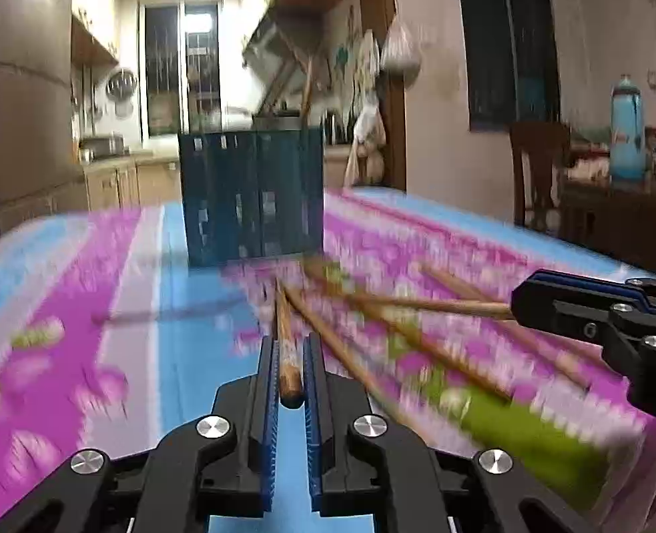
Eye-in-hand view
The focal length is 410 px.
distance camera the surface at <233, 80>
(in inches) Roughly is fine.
Approximately 134 in.
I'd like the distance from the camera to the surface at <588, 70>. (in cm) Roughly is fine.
Maybe 194 cm.
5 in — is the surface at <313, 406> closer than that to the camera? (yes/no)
yes
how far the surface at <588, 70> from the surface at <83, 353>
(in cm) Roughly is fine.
Just about 276 cm.
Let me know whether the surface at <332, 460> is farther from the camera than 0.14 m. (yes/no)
no
